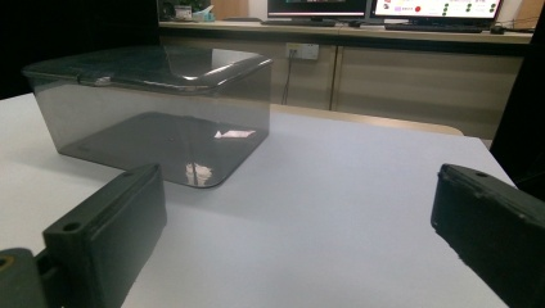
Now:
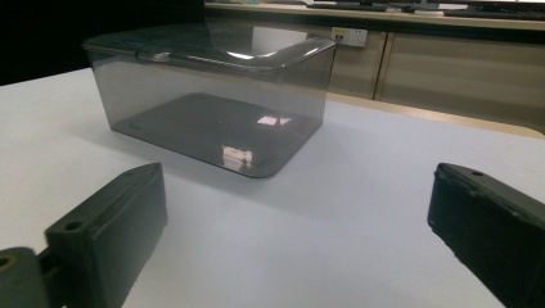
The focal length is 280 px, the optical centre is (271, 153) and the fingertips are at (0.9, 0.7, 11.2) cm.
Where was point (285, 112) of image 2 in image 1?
[232, 125]
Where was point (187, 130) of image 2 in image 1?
[135, 148]
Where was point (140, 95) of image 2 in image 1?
[86, 118]
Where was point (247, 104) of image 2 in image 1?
[198, 120]
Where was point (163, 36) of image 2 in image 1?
[108, 60]
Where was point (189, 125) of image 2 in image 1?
[138, 143]
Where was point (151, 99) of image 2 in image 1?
[97, 121]
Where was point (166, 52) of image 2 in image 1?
[106, 76]
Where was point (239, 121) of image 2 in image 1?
[189, 136]
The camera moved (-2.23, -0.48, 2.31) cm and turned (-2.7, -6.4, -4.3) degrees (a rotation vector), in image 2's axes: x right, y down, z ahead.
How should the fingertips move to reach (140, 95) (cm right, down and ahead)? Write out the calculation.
Match in image 1: (86, 118)
Lens distortion: small, but the shift is too small to rely on once the turn is undone
Estimated depth ≈ 27.5 cm
Right of the camera = (x − centre x) × depth ÷ focal length = (140 − 271) × 27.5 ÷ 280 = -12.9 cm
Down from the camera = (y − centre y) × depth ÷ focal length = (95 − 153) × 27.5 ÷ 280 = -5.7 cm
From the fingertips = (right, down, depth) − fingertips = (-12.9, -5.7, 27.5) − (0.9, 0.7, 11.2) = (-13.8, -6.4, 16.3) cm
If I closed now, would that point be between the fingertips? no
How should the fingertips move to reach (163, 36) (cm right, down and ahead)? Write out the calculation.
Match in image 1: (108, 60)
Lens distortion: small, but the shift is too small to rely on once the turn is undone
Estimated depth ≈ 29.6 cm
Right of the camera ≈ -11.5 cm
Down from the camera ≈ -12.5 cm
From the fingertips = (right, down, depth) − fingertips = (-11.5, -12.5, 29.6) − (0.9, 0.7, 11.2) = (-12.4, -13.2, 18.4) cm
If I closed now, would that point be between the fingertips? no
